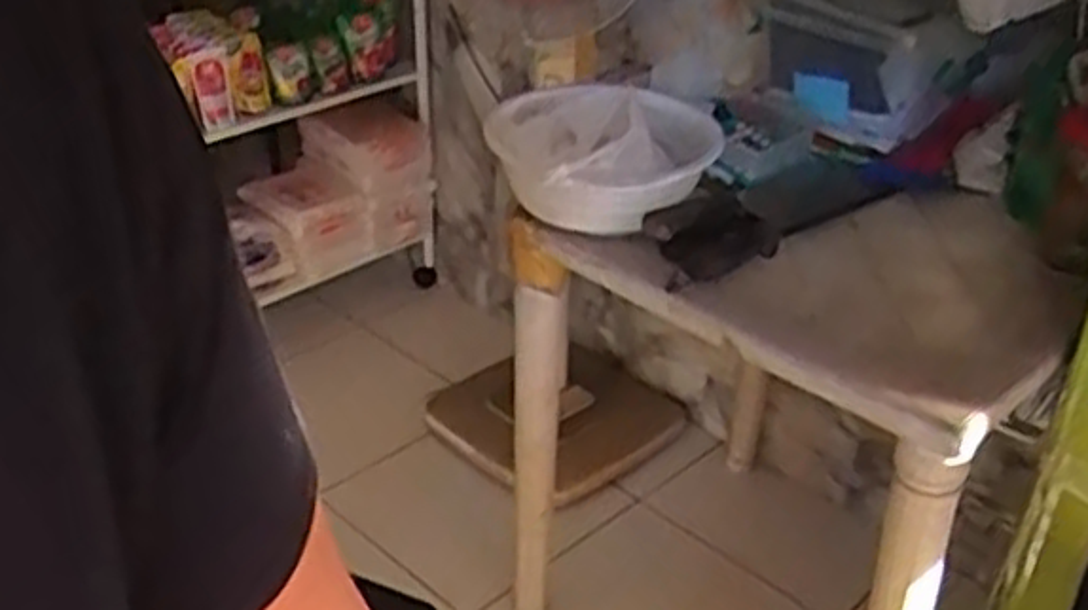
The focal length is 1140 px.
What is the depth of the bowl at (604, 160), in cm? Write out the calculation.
Endpoints: (485, 143), (725, 143)
Real size ≈ 28.1 cm
Size in the image = 725 - 485 = 240 px
Depth = focal length · real size / size in the image = 1140 · 28.1 / 240 = 133.5 cm
